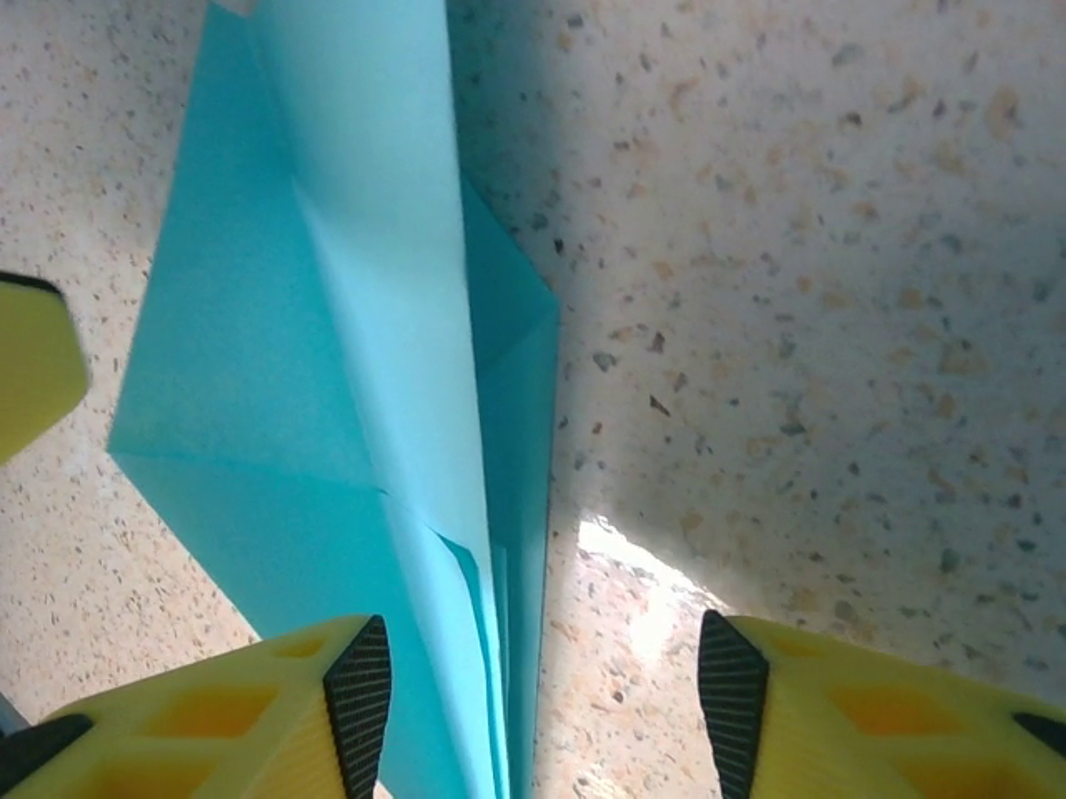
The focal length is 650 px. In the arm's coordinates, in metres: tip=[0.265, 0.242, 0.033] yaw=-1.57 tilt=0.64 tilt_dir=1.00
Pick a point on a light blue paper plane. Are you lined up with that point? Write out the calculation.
Light blue paper plane: at (335, 411)
Where the gripper would land if it went straight down: (623, 585)
Offset right in the picture ≈ -0.070 m
Offset up in the picture ≈ 0.027 m
Picture right, in the arm's axes = (cos(yaw), sin(yaw)) = (cos(-1.57), sin(-1.57)) = (0.001, -1.000)
Picture up, in the arm's axes = (-sin(yaw), cos(yaw)) = (1.000, 0.001)
Move = offset right * picture right + offset up * picture up = -0.070 * (0.001, -1.000) + 0.027 * (1.000, 0.001) = (0.027, 0.070) m
Goal = tip + move = (0.265, 0.242) + (0.027, 0.070) = (0.292, 0.312) m
Distance to move = sqrt(0.027^2 + 0.070^2) = 0.075 m
Lined up (within 0.02 m)? 0.075 >= 0.02, so no
